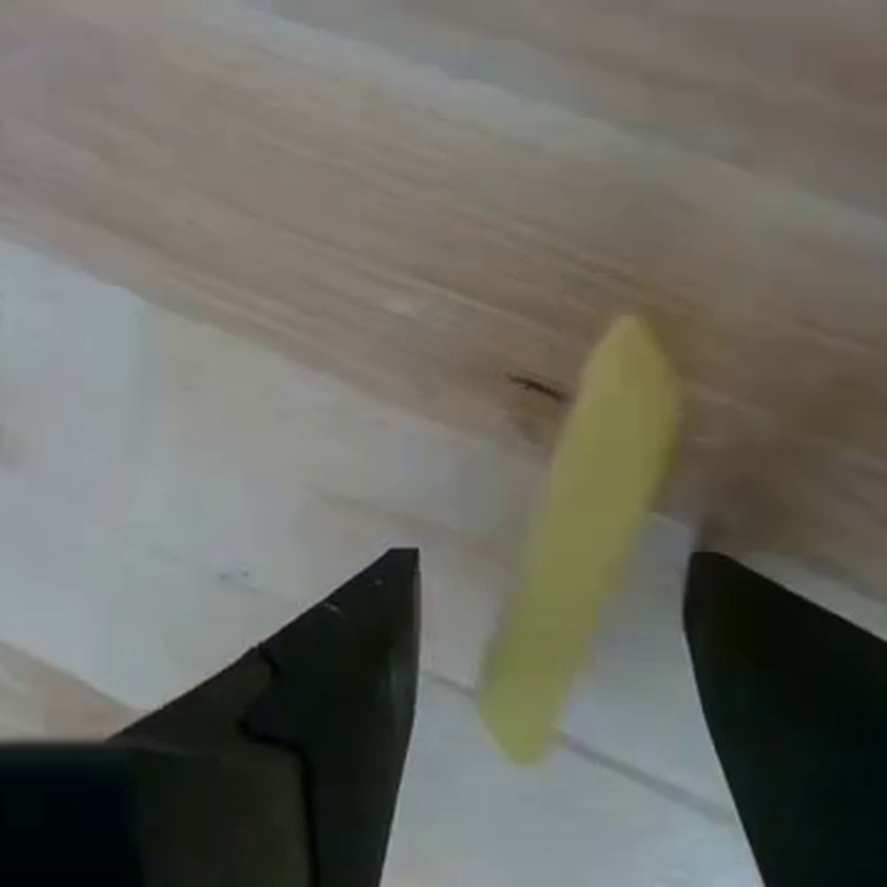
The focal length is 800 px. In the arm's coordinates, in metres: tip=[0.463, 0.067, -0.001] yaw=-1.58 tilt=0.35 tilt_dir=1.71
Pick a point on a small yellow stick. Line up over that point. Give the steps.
Small yellow stick: at (582, 533)
Where the gripper would land: (568, 558)
Error right in the picture ≈ 0.002 m
Error up in the picture ≈ 0.004 m
Picture right, in the arm's axes = (cos(yaw), sin(yaw)) = (cos(-1.58), sin(-1.58)) = (-0.009, -1.000)
Picture up, in the arm's axes = (-sin(yaw), cos(yaw)) = (1.000, -0.009)
Move = error right * picture right + error up * picture up = 0.002 * (-0.009, -1.000) + 0.004 * (1.000, -0.009) = (0.004, -0.002) m
New position = tip + move = (0.463, 0.067) + (0.004, -0.002) = (0.467, 0.065) m
Length of the move = sqrt(0.004^2 + (-0.002)^2) = 0.004 m
Lined up before moving (within 0.02 m)? 0.004 < 0.02, so yes
